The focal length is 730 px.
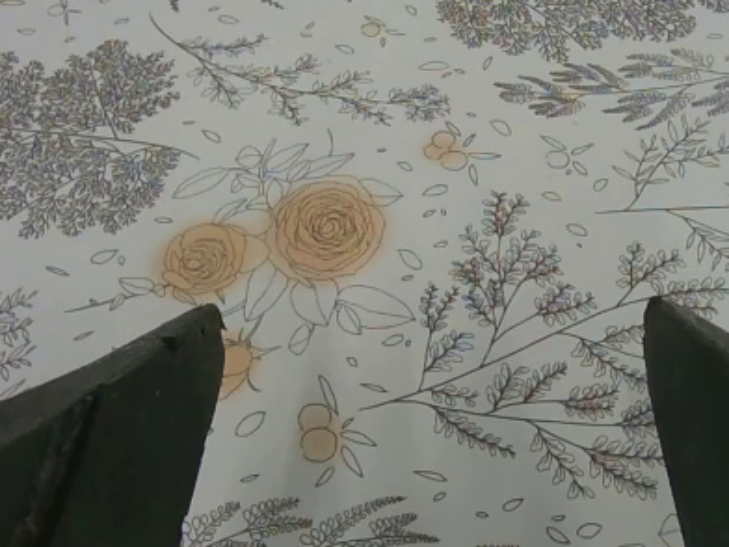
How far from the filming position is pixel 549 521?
19.7 cm

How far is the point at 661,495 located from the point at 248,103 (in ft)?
0.637

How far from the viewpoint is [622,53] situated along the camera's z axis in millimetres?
271

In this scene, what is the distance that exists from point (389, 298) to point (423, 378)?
0.029 metres

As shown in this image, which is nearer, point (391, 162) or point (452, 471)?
point (452, 471)

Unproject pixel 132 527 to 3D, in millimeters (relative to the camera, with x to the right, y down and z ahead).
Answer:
(-33, 37, 112)

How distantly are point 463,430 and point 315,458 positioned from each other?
4.3 centimetres

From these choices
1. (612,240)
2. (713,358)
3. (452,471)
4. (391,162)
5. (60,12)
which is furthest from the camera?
(60,12)

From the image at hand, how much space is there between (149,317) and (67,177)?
6.7 centimetres

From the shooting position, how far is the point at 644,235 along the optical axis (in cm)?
23.4

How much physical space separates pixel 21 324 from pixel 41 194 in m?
0.050

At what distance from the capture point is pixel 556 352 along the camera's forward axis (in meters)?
0.219

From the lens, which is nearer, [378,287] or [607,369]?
[607,369]

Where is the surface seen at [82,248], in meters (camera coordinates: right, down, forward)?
(-0.093, -0.009, 0.253)

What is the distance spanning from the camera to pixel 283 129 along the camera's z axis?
269 millimetres

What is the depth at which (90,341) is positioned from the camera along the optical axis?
9.33 inches

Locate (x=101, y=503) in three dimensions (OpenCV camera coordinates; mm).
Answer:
(-35, 30, 102)

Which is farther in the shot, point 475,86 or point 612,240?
point 475,86

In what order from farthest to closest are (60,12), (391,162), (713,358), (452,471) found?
1. (60,12)
2. (391,162)
3. (452,471)
4. (713,358)

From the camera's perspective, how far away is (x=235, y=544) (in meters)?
0.204

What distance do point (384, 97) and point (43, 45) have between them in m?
0.140

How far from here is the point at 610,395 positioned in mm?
211

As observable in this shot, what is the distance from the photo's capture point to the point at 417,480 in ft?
0.677
